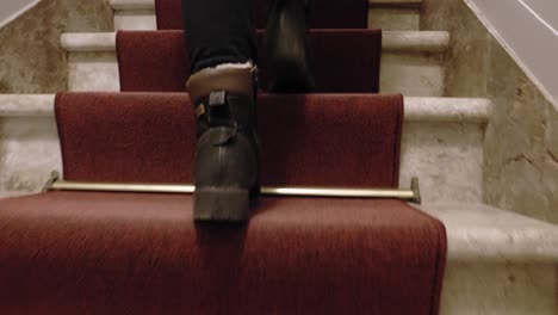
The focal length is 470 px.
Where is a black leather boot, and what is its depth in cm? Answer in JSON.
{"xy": [224, 143], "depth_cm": 73.1}
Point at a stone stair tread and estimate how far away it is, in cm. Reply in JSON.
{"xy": [386, 45], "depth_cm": 113.6}
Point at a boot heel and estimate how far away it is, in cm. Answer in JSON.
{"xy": [221, 204], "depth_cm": 67.7}
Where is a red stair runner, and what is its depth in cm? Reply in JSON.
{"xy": [283, 136], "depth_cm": 91.1}
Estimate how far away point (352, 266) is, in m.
0.668
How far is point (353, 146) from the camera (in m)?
0.901
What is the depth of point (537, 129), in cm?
78.5
